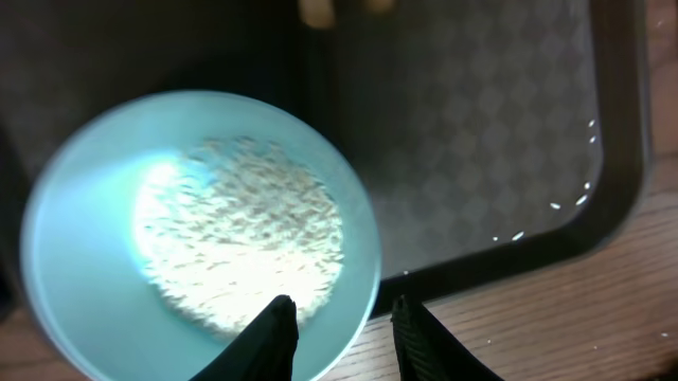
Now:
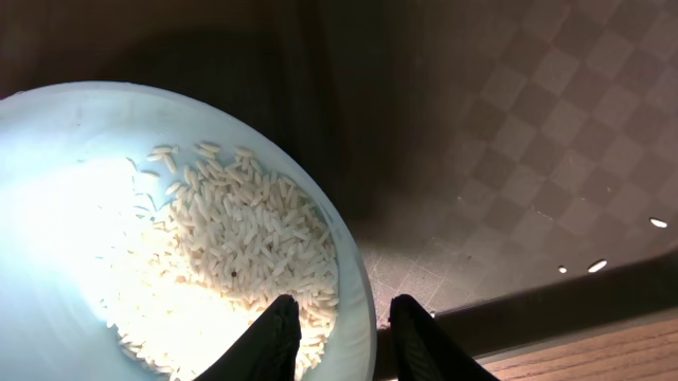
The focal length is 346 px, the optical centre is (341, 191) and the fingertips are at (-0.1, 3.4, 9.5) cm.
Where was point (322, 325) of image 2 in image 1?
[331, 274]
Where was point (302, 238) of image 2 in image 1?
[316, 211]
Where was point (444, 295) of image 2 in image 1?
[414, 258]
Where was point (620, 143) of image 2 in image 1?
[530, 150]
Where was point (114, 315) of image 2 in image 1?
[160, 276]
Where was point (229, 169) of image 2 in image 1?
[262, 159]
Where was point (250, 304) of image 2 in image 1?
[280, 256]
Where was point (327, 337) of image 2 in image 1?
[334, 283]
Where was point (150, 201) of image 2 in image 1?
[195, 182]
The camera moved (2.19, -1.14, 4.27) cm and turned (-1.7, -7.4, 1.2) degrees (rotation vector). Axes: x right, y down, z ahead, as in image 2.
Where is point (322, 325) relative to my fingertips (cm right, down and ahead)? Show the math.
Match in image 1: (331, 274)
Lens distortion: small
Corrected for the turn = (331, 274) rotated by (1.7, 7.4, -1.2) degrees = (377, 263)
Parallax in y = 263 − 325 = -62 px
Pixels from centre = 263 − 191 = 72 px
Depth = (focal length × move down − pixels from centre × move ahead) / parallax = (346 × (-1.14) − 72 × 4.27) / (-62) = (-394.44 − 307.44) / (-62) = -701.88 / (-62) = 11.3 cm
Right of the camera = (x − centre x) × depth / focal length = (322 − 341) × 11.3 / 346 = -0.6 cm
Down from the camera = (y − centre y) × depth / focal length = (325 − 191) × 11.3 / 346 = 4.4 cm
From the fingertips = (right, down, depth) − fingertips = (-0.6, 4.4, 11.3) − (-0.1, 3.4, 9.5) = (-0.5, 1.0, 1.8) cm
Would the fingertips close on that exact spot? maybe
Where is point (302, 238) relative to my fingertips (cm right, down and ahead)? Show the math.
Match in image 1: (316, 211)
Lens distortion: small
Corrected for the turn = (316, 211) rotated by (1.7, 7.4, -1.2) degrees = (361, 201)
Parallax in x = 361 − 302 = 59 px
Pixels from centre = 361 − 341 = 20 px
Depth = (focal length × move right − pixels from centre × move ahead) / parallax = (346 × 2.19 − 20 × 4.27) / 59 = (757.74 − 85.4) / 59 = 672.34 / 59 = 11.4 cm
Right of the camera = (x − centre x) × depth / focal length = (302 − 341) × 11.4 / 346 = -1.3 cm
Down from the camera = (y − centre y) × depth / focal length = (238 − 191) × 11.4 / 346 = 1.5 cm
From the fingertips = (right, down, depth) − fingertips = (-1.3, 1.5, 11.4) − (-0.1, 3.4, 9.5) = (-1.2, -1.9, 1.9) cm
Would the fingertips close on that exact spot? no
